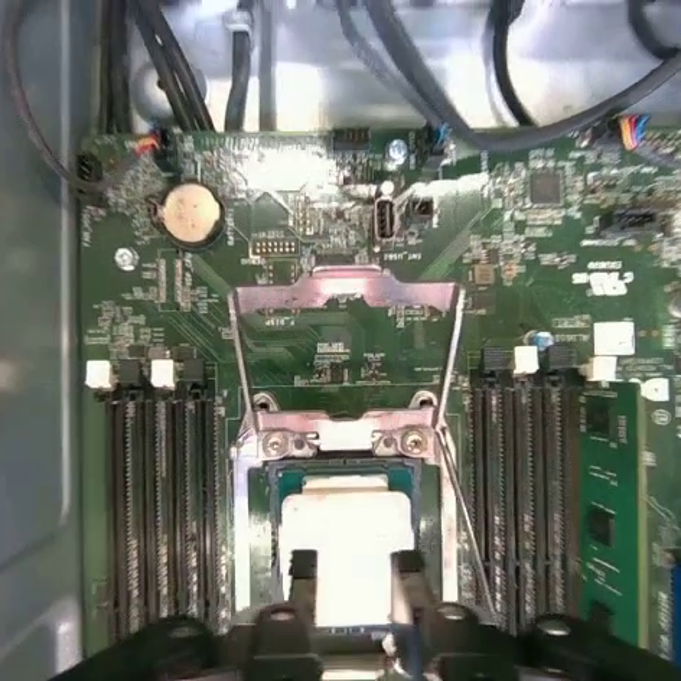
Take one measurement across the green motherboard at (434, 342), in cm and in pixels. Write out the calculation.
True size: about 14.9 cm
Opposite edges: (433, 580), (436, 134)
Apparent size = sqrt((436 - 433)^2 + (580 - 134)^2) = 446 px
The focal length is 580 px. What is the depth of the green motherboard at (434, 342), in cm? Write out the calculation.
Distance = focal length * true size / apparent size = 580 * 14.9 / 446 = 19.4 cm
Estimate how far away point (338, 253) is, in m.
0.199
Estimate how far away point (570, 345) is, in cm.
19.7
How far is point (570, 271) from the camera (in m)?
0.198
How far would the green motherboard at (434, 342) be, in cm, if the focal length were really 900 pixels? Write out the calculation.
Distance = focal length * true size / apparent size = 900 * 14.9 / 446 = 30.1 cm
